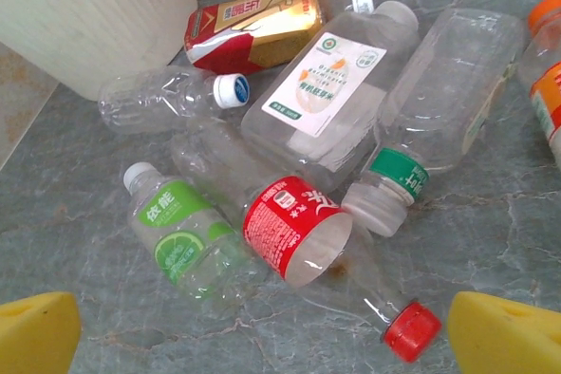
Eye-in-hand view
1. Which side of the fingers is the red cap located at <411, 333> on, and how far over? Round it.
8 cm right
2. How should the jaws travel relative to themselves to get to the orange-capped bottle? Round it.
18 cm right, 3 cm up, 17 cm forward
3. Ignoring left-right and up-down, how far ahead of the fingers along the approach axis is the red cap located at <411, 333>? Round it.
7 cm
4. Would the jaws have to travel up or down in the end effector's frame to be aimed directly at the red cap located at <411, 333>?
down
